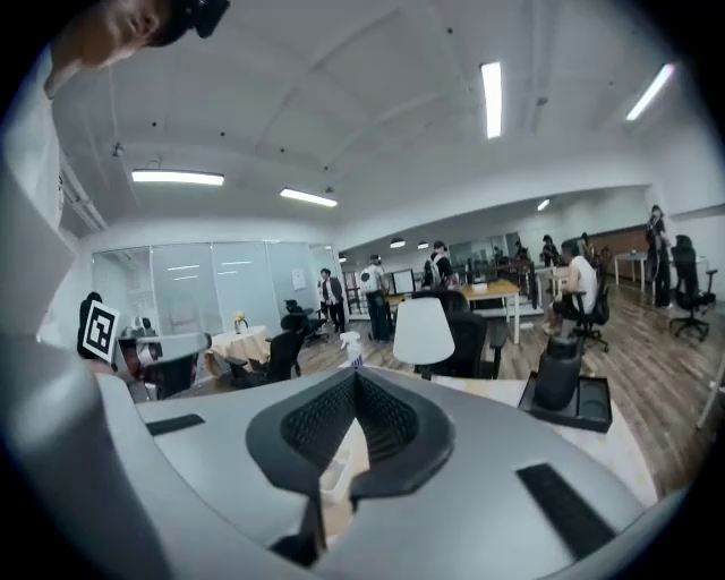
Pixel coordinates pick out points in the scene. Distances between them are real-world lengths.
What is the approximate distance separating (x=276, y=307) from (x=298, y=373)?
7.239ft

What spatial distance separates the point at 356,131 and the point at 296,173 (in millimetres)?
1482

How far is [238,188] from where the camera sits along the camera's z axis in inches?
110.67

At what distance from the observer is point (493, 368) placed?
2.911 ft

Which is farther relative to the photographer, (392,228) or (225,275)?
(392,228)

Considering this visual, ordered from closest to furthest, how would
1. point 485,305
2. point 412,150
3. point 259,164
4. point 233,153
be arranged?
point 233,153
point 259,164
point 412,150
point 485,305

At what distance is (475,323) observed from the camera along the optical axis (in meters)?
0.649

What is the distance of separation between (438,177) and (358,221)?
2230 millimetres

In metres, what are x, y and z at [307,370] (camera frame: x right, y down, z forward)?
(-0.797, 1.308, 2.415)

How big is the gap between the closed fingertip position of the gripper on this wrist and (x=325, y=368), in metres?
2.667

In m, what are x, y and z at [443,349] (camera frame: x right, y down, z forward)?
(0.254, 0.193, 0.472)

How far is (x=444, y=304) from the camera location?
2.627 ft

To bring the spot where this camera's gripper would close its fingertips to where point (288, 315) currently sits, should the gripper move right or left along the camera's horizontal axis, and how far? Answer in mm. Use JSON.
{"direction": "left", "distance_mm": 534}

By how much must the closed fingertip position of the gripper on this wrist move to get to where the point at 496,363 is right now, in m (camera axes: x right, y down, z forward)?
(0.863, 0.430, 0.742)

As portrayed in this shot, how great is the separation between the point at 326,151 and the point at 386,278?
8.849 ft

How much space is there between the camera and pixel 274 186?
10.545 ft

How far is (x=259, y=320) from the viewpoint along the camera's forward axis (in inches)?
121.25

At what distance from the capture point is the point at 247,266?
9.869ft

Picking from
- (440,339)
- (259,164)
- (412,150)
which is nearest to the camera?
(440,339)

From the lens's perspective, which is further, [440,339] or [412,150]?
[412,150]

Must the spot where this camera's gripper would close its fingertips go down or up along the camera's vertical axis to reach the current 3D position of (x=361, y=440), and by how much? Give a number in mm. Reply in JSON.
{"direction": "down", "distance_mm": 417}

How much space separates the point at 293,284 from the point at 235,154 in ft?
9.242

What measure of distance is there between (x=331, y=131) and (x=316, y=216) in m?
2.388

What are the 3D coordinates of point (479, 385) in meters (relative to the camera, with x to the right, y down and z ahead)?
(0.466, 0.388, 0.529)

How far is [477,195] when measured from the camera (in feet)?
8.662

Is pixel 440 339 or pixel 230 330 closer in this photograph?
pixel 440 339

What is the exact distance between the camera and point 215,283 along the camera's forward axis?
8.257ft
